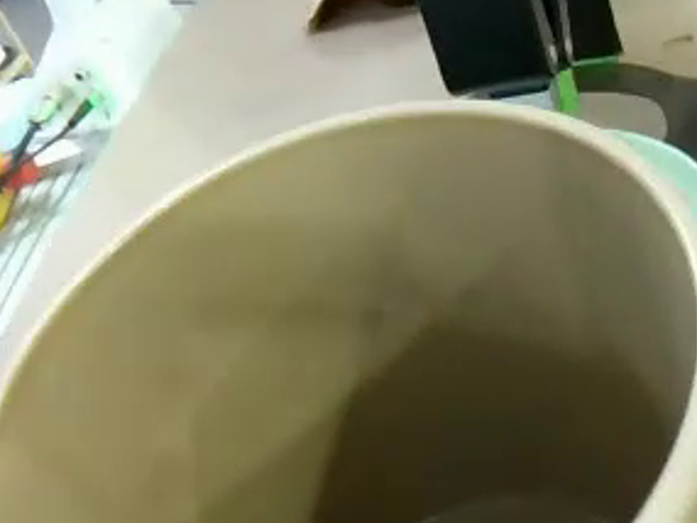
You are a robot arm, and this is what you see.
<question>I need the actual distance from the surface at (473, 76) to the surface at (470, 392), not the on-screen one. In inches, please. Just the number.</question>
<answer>3.9</answer>
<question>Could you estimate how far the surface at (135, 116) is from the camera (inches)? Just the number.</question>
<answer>22.7</answer>
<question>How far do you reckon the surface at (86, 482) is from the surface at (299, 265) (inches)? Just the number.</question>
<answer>1.7</answer>
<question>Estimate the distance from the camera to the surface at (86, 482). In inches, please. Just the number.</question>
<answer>4.1</answer>
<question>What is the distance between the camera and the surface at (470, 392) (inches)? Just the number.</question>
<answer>5.4</answer>
